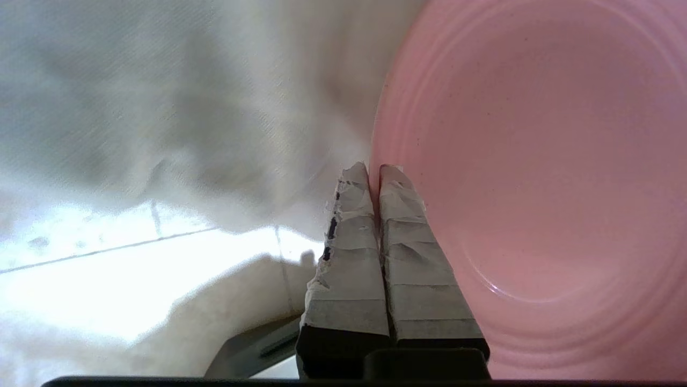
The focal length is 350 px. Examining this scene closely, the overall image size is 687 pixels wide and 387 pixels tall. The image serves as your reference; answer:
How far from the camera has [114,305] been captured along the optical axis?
1.814 feet

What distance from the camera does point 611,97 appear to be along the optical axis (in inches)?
6.52

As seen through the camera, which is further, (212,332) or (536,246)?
(212,332)

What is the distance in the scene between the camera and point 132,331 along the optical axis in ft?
1.858

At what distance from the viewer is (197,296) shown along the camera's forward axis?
587mm

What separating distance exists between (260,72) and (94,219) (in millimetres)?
338

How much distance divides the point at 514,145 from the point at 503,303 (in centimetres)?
7.9

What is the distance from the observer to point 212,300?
595mm

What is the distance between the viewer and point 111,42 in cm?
46.2

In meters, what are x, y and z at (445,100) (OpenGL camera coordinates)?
(0.044, 0.043, -0.153)

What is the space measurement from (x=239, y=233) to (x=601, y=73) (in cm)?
53.5

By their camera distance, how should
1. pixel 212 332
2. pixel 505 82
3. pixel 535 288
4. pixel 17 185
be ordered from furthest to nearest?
pixel 212 332, pixel 17 185, pixel 535 288, pixel 505 82

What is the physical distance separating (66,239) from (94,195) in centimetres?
7.9

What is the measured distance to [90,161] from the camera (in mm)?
514

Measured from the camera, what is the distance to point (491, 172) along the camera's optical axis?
0.169 m

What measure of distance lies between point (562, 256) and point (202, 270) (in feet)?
1.776

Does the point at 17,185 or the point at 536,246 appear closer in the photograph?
the point at 536,246

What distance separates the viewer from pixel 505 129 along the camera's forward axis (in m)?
0.165

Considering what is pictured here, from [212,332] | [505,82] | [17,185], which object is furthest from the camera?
[212,332]

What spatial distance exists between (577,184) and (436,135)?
0.272ft

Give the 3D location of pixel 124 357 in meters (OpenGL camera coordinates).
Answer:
(-0.361, -0.260, -0.568)

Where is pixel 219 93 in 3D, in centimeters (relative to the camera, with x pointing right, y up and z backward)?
(-18.0, 15.1, -50.2)
